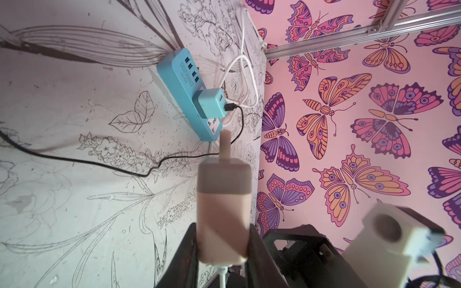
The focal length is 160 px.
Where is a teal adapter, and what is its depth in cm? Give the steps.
Pixel: (209, 104)
Opposite edges: (199, 105), (226, 102)
Size in the image = √((226 - 199)² + (105 - 102)²) = 27 px
Actual size ≈ 4.2 cm
Distance = focal length · actual size / size in the image = 160 · 4.2 / 27 = 24.9 cm
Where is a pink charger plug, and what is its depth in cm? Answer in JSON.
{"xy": [222, 196], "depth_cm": 7.5}
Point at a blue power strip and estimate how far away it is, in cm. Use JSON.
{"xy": [185, 90], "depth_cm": 24.3}
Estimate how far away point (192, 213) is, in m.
0.32
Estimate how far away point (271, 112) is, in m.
0.73
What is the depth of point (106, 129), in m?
0.18
